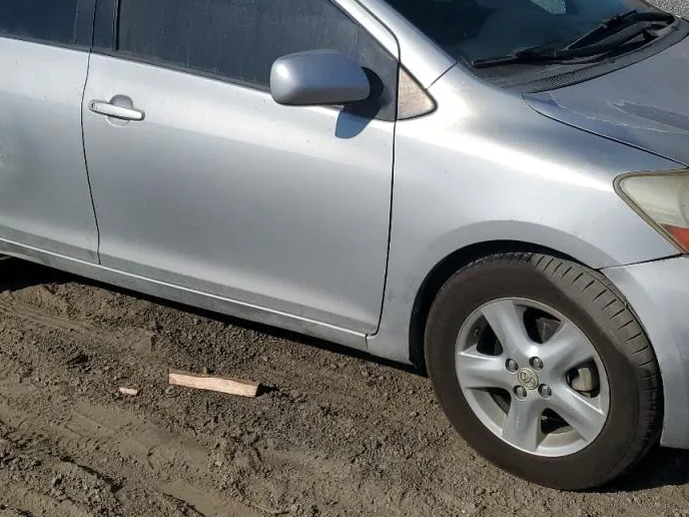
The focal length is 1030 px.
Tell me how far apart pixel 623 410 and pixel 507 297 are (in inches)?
17.6

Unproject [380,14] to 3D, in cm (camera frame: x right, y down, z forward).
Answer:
(11, -78, 325)

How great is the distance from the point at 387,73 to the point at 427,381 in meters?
1.21

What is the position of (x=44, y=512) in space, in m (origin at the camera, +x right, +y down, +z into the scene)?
(-0.89, 0.75, 3.14)

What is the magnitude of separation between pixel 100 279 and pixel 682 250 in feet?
7.52

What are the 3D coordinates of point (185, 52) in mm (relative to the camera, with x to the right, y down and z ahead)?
(-559, -725, 3601)

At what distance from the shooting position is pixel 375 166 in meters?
3.14

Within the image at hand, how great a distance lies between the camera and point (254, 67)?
11.3ft

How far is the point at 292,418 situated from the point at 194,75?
1.23 meters

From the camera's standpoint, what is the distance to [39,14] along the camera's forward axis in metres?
3.98

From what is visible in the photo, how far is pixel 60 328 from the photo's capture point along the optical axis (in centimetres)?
436

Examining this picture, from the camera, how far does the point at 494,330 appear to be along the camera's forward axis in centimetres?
307

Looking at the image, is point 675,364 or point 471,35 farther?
point 471,35

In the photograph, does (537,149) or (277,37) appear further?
(277,37)

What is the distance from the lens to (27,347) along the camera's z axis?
4.20 meters

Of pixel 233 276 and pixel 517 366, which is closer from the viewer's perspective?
pixel 517 366

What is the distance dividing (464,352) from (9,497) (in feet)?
4.75

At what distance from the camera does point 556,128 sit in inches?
115

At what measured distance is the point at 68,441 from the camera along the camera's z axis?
352cm

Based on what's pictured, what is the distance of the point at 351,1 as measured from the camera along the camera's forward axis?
3.29m

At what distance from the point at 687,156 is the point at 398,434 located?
1329 mm
